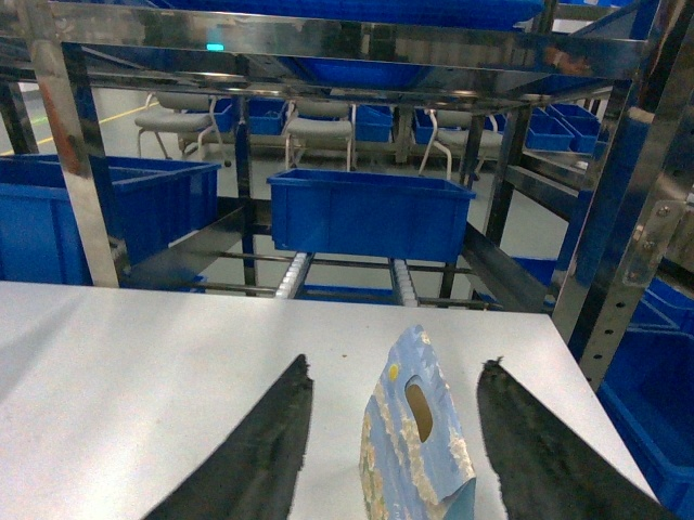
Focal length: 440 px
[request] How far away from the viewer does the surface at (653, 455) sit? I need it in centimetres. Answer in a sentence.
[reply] The estimated depth of the surface at (653, 455) from the camera is 67.0 cm.
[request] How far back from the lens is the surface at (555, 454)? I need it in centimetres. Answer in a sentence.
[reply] The z-distance from the camera to the surface at (555, 454) is 6.9 cm.
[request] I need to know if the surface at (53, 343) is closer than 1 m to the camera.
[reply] Yes.
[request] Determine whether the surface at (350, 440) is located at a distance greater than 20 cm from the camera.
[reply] Yes.
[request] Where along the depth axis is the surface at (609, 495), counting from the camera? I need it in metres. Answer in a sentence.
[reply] The surface at (609, 495) appears at a camera distance of 0.062 m.
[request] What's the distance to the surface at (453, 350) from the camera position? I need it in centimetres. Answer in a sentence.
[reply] The surface at (453, 350) is at a depth of 52.3 cm.
